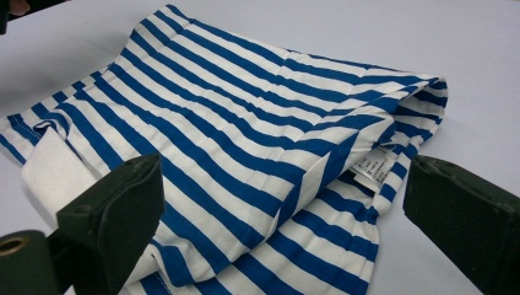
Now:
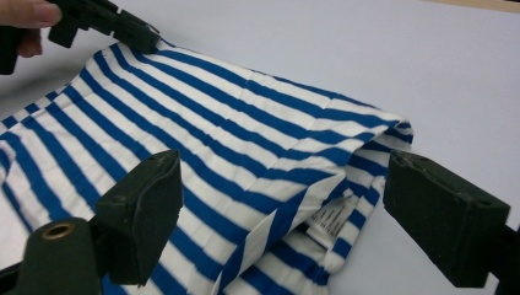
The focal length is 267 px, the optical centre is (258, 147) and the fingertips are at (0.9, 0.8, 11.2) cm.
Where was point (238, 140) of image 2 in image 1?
[280, 107]
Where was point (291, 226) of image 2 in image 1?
[343, 168]
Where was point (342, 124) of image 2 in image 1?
[381, 85]
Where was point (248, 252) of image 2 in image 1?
[304, 191]
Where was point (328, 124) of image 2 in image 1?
[367, 88]
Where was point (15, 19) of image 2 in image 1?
out of view
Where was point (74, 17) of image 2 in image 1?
out of view
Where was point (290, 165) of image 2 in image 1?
[335, 119]
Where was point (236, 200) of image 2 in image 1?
[287, 150]
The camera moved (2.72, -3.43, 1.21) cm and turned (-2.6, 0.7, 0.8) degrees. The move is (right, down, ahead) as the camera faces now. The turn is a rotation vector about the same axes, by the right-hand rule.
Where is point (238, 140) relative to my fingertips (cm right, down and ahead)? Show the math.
In image 1: (280, 107)
Lens distortion: small
Corrected for the turn = (280, 107) rotated by (2.6, -0.7, -0.8) degrees = (276, 94)
Parallax in y = 94 − 140 = -46 px
Pixels from centre = 94 − 147 = -53 px
Depth = (focal length × move down − pixels from centre × move ahead) / parallax = (267 × (-3.43) − (-53) × 1.21) / (-46) = (-915.81 − (-64.13)) / (-46) = -851.68 / (-46) = 18.5 cm
Right of the camera = (x − centre x) × depth / focal length = (238 − 258) × 18.5 / 267 = -1.4 cm
Down from the camera = (y − centre y) × depth / focal length = (140 − 147) × 18.5 / 267 = -0.5 cm
Offset = (right, down, depth) − fingertips = (-1.4, -0.5, 18.5) − (0.9, 0.8, 11.2) = (-2.3, -1.3, 7.3) cm
Is that point where the fingertips would close? no
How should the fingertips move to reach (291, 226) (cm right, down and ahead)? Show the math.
In image 1: (343, 168)
Lens distortion: small
Corrected for the turn = (343, 168) rotated by (2.6, -0.7, -0.8) degrees = (339, 155)
Parallax in y = 155 − 226 = -71 px
Pixels from centre = 155 − 147 = 8 px
Depth = (focal length × move down − pixels from centre × move ahead) / parallax = (267 × (-3.43) − 8 × 1.21) / (-71) = (-915.81 − 9.68) / (-71) = -925.49 / (-71) = 13.0 cm
Right of the camera = (x − centre x) × depth / focal length = (291 − 258) × 13.0 / 267 = 1.6 cm
Down from the camera = (y − centre y) × depth / focal length = (226 − 147) × 13.0 / 267 = 3.8 cm
Offset = (right, down, depth) − fingertips = (1.6, 3.8, 13.0) − (0.9, 0.8, 11.2) = (0.7, 3.0, 1.8) cm
Is that point where the fingertips would close? no
